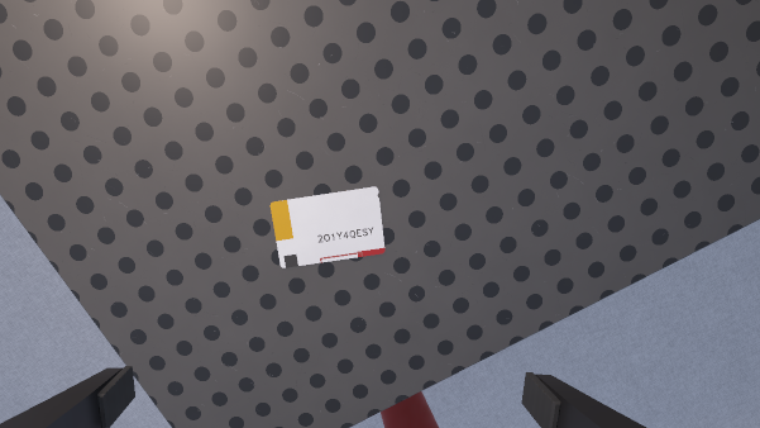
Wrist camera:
three-part TCP move to the point at (214, 115):
left by 8.7 cm; up by 9.1 cm; forward by 24.4 cm
gripper translation to the point at (254, 127):
left by 5.7 cm; up by 8.3 cm; forward by 24.5 cm
forward distance from the jaw tips along the tool axis to the card at pixel (328, 227):
24.6 cm
the card at pixel (328, 227) offset above or below gripper aim (wrist camera):
up by 0.7 cm
